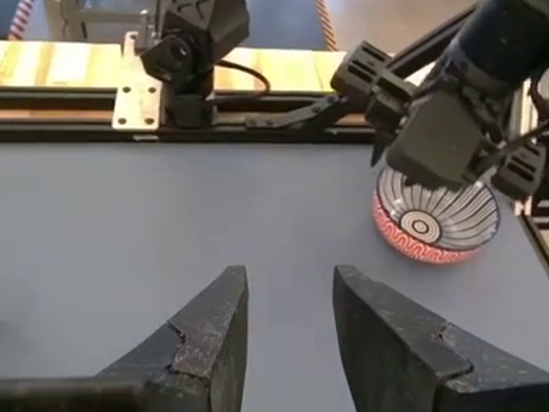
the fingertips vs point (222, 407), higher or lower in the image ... Higher.
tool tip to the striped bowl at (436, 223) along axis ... 33.0 centimetres.
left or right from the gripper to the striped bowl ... Right.
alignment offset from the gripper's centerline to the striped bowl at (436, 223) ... 17.6 centimetres to the right / 11.8 centimetres down.
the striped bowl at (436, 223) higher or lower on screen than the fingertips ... Higher.
